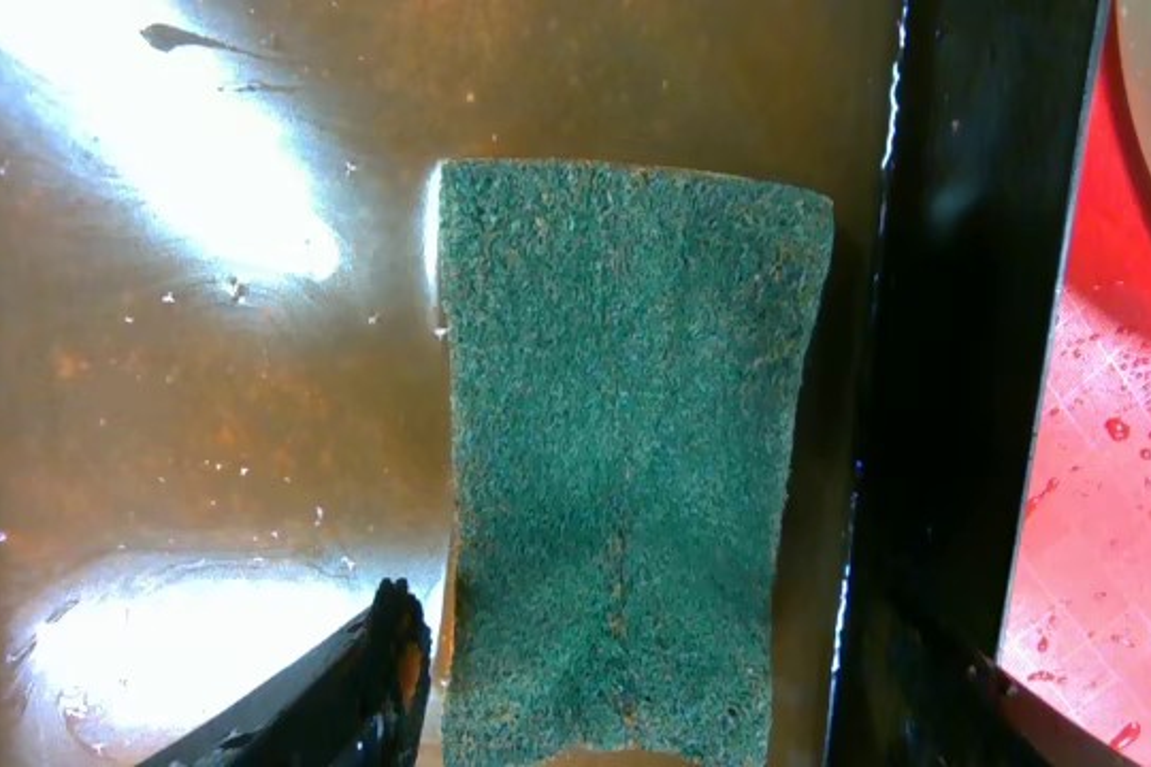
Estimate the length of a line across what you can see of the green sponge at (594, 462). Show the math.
True size ≈ 4.8 cm
Endpoints: (455, 462), (787, 462)
Size in pixels = 787 - 455 = 332 px
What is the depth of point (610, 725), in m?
0.101
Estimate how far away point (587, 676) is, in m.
0.100
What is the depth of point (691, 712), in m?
0.103
